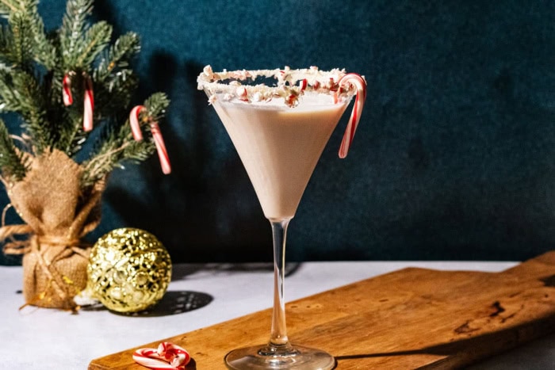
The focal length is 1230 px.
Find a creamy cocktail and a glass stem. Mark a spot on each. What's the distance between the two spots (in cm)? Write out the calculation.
Creamy cocktail: pixel (280, 145), depth ≈ 80.9 cm
Glass stem: pixel (277, 285), depth ≈ 84.4 cm
Offset in the image plane ≈ 9.5 cm
Depth offset = 84.4 - 80.9 = 3.5 cm
Total distance = sqrt(offset in the image plane^2 + depth offset^2) = sqrt(9.5^2 + 3.5^2) = 10.1 cm
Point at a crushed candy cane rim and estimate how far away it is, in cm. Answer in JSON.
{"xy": [288, 89], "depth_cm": 78.0}
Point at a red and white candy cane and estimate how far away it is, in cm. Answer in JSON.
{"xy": [356, 109], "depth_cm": 82.1}
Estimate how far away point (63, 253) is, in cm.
101.6
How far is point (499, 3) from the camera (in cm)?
115.8
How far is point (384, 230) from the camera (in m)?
1.199
